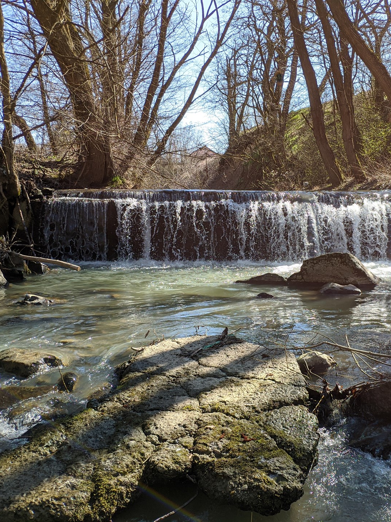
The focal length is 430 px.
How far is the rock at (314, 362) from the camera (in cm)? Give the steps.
Edge pixels: (300, 370), (333, 359)
Real size ≈ 26.6 cm
Apparent size = √((333 − 300)² + (370 − 359)²) = 35 px
Distance from the camera = focal length × real size / apparent size = 430 × 26.6 / 35 = 326.8 cm
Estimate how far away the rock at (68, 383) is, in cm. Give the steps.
Edge pixels: (70, 372), (62, 390)
Real size ≈ 15.1 cm
Apparent size = √((70 − 62)² + (390 − 372)²) = 20 px
Distance from the camera = focal length × real size / apparent size = 430 × 15.1 / 20 = 324.6 cm
